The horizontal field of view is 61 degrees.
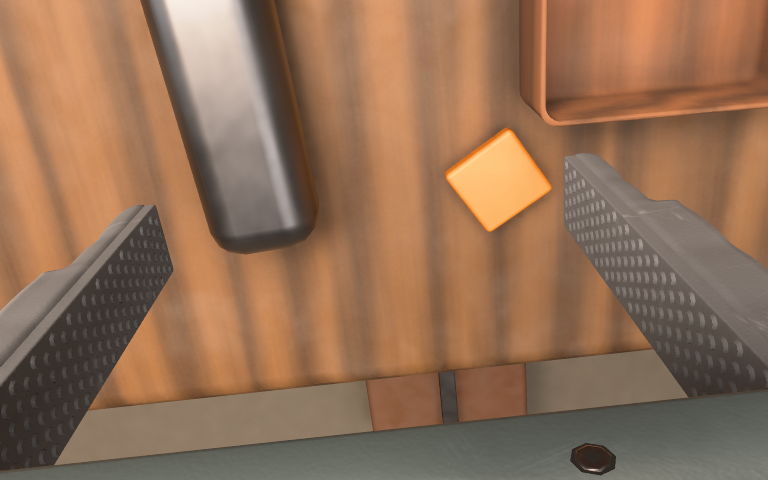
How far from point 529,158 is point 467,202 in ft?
0.137

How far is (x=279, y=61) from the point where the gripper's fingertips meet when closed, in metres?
0.135

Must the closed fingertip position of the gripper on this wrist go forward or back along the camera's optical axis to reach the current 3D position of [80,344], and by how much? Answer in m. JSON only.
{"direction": "back", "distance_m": 0.060}

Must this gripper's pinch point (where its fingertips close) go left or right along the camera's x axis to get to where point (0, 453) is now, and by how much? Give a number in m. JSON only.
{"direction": "left", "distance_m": 0.062}

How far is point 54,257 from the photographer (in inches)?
15.16

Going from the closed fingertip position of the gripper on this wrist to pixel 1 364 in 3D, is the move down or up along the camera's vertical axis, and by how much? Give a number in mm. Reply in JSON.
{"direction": "down", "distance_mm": 32}

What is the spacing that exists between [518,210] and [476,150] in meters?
0.043

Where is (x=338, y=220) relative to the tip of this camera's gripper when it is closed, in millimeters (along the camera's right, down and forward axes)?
(-20, -3, 172)

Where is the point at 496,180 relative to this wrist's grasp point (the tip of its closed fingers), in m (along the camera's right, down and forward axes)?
(0.070, -0.025, 0.154)

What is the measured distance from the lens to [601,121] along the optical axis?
309mm

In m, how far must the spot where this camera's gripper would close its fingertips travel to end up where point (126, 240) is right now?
0.071

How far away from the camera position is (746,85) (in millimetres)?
341

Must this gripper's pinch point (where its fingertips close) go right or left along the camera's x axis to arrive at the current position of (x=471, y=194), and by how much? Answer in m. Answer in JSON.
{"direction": "right", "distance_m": 0.056}

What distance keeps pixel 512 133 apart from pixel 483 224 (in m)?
0.055

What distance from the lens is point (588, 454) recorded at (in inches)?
2.78

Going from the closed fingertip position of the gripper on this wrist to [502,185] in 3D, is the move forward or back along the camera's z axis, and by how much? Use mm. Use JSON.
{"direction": "forward", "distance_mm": 155}

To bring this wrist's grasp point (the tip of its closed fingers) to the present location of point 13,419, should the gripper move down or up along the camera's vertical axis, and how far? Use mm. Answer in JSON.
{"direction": "down", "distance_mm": 42}

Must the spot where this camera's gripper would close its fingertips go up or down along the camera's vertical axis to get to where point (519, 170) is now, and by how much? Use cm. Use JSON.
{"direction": "up", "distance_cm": 3.1}

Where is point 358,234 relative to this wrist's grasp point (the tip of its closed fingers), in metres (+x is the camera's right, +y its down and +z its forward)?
(-0.008, 0.005, 0.176)

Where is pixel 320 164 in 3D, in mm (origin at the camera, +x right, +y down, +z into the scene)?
(-36, -43, 366)
